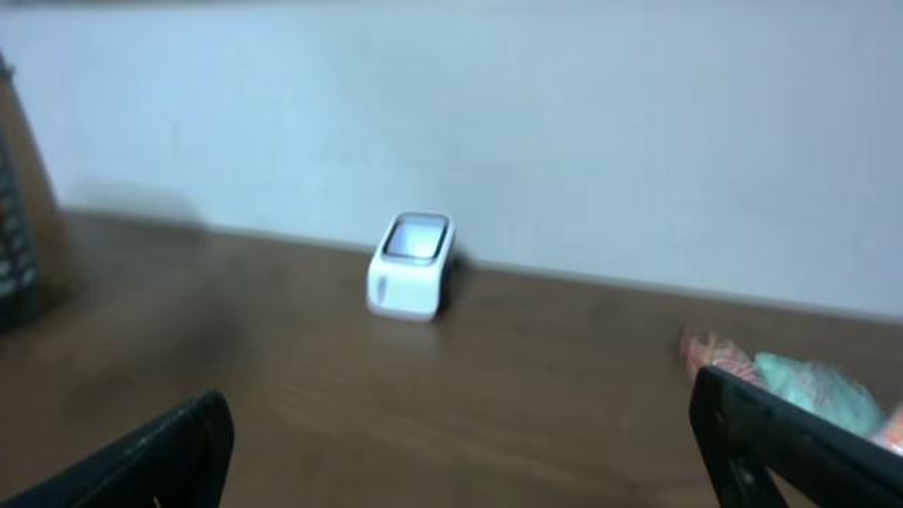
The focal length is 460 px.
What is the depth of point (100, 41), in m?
0.73
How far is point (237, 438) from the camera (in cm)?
38.4
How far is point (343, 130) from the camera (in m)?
0.67
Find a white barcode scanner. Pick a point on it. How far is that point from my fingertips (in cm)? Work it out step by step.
Where the fingertips would meet: at (446, 420), depth ≈ 9.5 cm
White barcode scanner: at (412, 256), depth ≈ 54.9 cm
Ahead = object depth - fingertip depth = 54.9 - 9.5 = 45.4 cm
Right of the fingertips ≈ -4.1 cm
Down from the fingertips ≈ -3.0 cm
Distance = √(ahead² + right² + down²) = √(45.4² + (-4.1)² + (-3.0)²) = 45.7 cm
